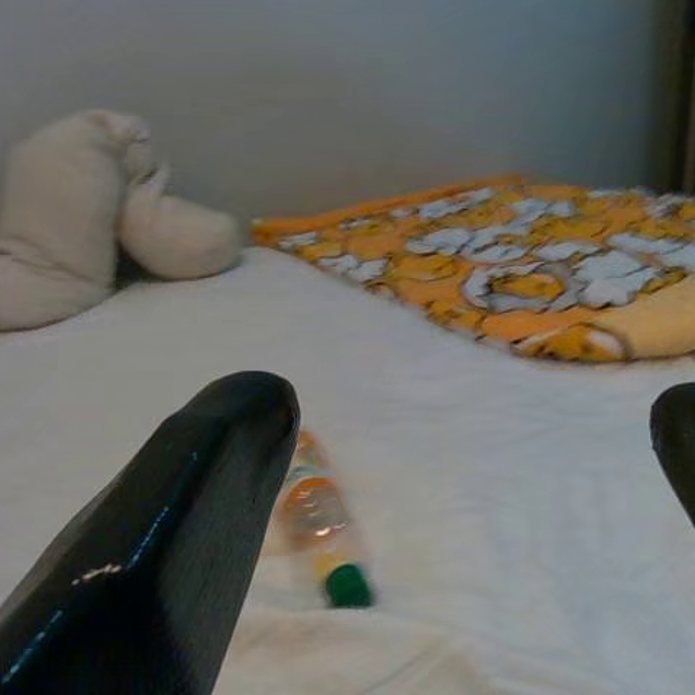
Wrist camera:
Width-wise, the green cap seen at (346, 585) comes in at 2.5 centimeters.
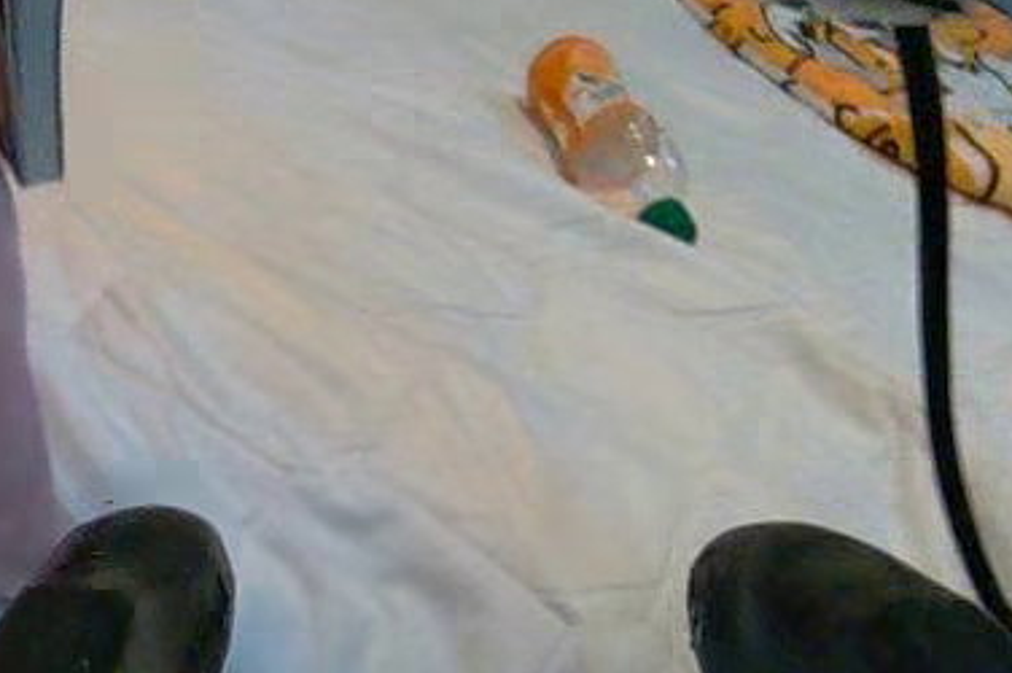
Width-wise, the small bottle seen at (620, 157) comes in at 6.2 centimeters.
